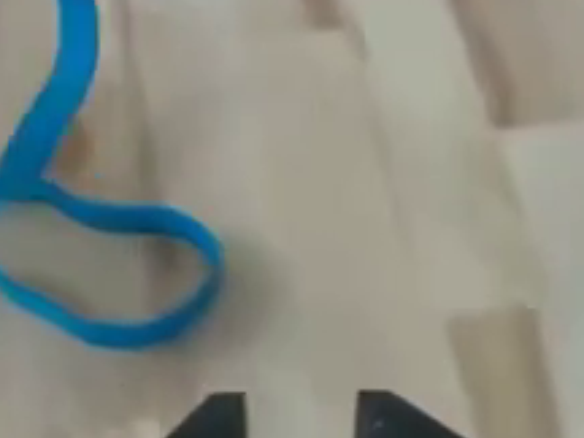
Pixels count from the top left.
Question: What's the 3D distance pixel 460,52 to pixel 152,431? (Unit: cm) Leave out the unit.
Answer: 18.6

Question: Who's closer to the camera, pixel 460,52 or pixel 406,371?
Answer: pixel 406,371

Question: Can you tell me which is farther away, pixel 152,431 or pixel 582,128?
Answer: pixel 582,128

